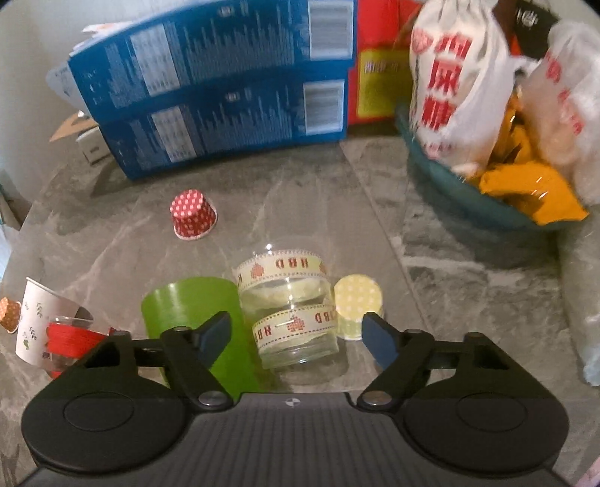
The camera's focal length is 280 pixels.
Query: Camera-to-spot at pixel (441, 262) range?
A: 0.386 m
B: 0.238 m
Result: B: 0.238 m
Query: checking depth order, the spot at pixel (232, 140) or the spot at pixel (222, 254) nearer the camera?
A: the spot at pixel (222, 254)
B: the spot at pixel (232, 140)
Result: A: the spot at pixel (222, 254)
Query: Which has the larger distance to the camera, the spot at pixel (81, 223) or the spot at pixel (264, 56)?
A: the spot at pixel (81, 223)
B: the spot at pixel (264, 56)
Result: A: the spot at pixel (81, 223)
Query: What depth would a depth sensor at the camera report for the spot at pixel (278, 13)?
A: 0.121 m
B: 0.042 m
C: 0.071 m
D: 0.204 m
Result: D: 0.204 m
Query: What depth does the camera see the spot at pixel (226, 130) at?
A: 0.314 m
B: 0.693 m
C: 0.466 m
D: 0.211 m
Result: A: 0.314 m
